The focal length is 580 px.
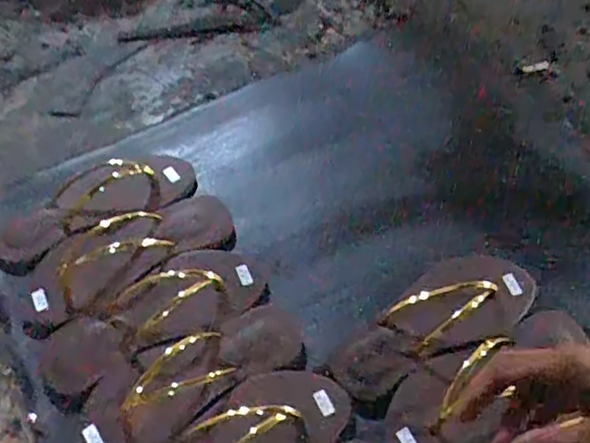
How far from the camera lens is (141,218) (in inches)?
25.93

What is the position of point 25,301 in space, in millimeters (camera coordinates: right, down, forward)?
(-292, 87, 628)

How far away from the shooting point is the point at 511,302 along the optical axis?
1.969ft

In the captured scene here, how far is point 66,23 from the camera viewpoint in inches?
37.65

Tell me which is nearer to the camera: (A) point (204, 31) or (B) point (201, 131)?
(B) point (201, 131)

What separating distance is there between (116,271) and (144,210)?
0.281 feet

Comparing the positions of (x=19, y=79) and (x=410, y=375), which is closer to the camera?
(x=410, y=375)

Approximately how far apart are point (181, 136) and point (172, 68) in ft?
0.511

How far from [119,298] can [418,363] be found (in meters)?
0.314

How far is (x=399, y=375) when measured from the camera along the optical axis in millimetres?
558

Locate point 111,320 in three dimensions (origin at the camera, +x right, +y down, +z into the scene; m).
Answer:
(-0.189, 0.102, 0.596)

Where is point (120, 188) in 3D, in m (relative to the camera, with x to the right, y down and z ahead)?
(-0.206, -0.039, 0.686)

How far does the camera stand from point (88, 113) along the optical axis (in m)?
0.801

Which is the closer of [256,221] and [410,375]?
[410,375]

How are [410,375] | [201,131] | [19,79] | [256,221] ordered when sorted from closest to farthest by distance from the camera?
[410,375]
[256,221]
[201,131]
[19,79]

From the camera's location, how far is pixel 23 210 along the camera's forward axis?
2.294 feet

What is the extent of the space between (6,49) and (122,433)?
675 millimetres

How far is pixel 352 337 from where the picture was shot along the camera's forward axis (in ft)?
1.896

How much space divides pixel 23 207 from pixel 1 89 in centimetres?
26.7

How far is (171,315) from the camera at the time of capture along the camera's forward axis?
0.597 meters

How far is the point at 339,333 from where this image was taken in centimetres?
58.3

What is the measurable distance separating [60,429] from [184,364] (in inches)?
5.09

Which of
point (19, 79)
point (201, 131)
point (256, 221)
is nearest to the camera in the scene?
point (256, 221)
